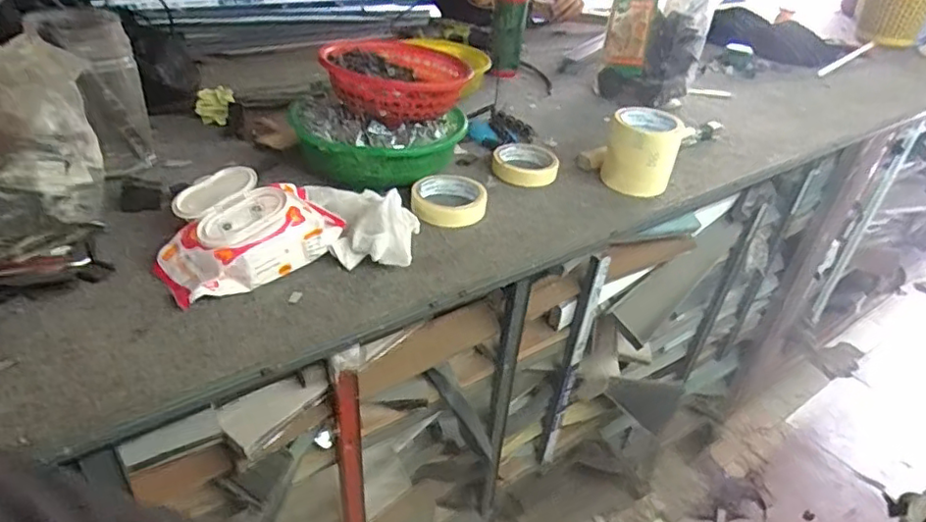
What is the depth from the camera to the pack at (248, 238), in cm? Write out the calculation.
Opposite edges: (168, 290), (338, 215)
True size parallel to the image plane ≈ 19.5 cm
Size in the image = √((338 − 168)² + (290 − 215)²) = 186 px
Focal length ≈ 620 px
Depth = focal length × true size ÷ size in the image = 620 × 19.5 ÷ 186 = 65.0 cm
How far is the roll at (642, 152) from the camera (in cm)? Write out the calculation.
Opposite edges: (654, 108), (626, 195)
True size parallel to the image plane ≈ 13.0 cm
Size in the image = √((654 − 626)² + (195 − 108)²) = 91 px
Depth = focal length × true size ÷ size in the image = 620 × 13.0 ÷ 91 = 88.6 cm
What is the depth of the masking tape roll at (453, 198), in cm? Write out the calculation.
Opposite edges: (410, 201), (487, 201)
True size parallel to the image plane ≈ 9.9 cm
Size in the image = 487 − 410 = 77 px
Depth = focal length × true size ÷ size in the image = 620 × 9.9 ÷ 77 = 79.7 cm
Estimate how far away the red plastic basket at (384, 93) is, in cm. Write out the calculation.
Opposite edges: (318, 60), (461, 98)
True size parallel to the image plane ≈ 19.3 cm
Size in the image = √((461 − 318)² + (98 − 60)²) = 148 px
Depth = focal length × true size ÷ size in the image = 620 × 19.3 ÷ 148 = 80.9 cm
